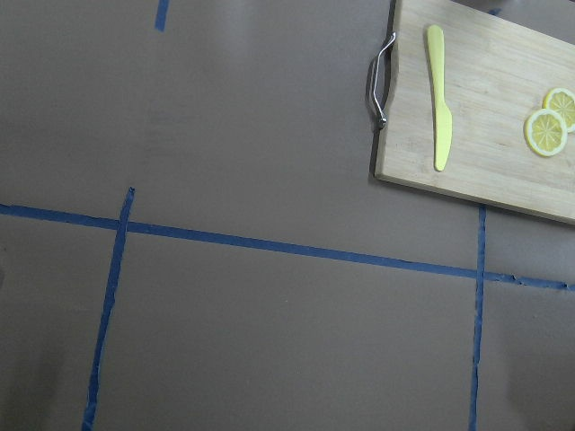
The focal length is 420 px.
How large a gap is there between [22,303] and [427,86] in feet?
1.547

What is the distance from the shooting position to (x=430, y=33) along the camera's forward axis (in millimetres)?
491

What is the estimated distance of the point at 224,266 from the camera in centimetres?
41.7

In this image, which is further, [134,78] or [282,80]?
[282,80]

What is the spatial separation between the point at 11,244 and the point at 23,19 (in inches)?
8.52

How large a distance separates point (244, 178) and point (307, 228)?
0.278ft

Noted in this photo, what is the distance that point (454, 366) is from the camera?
467 mm

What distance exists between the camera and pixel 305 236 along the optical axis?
1.451 ft

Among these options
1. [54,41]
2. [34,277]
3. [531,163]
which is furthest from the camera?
[531,163]

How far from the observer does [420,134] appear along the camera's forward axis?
0.475m

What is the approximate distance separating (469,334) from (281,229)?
249 mm

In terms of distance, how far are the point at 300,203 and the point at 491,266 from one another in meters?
0.245

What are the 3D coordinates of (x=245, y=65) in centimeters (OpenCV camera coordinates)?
(-4.5, -16.3, 44.9)

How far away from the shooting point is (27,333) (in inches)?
14.43

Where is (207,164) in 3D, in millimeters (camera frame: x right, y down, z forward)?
(-81, -54, 425)

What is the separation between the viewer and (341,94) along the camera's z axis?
0.473m

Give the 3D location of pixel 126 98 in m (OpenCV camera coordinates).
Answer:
(-0.160, -0.118, 0.413)

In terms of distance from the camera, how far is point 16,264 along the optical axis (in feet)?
1.217

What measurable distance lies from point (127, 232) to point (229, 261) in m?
0.102

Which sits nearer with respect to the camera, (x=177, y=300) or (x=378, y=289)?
(x=177, y=300)

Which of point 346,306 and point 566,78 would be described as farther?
point 566,78

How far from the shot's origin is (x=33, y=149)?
1.267 feet

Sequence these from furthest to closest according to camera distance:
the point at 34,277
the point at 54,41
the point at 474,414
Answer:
the point at 474,414 → the point at 54,41 → the point at 34,277
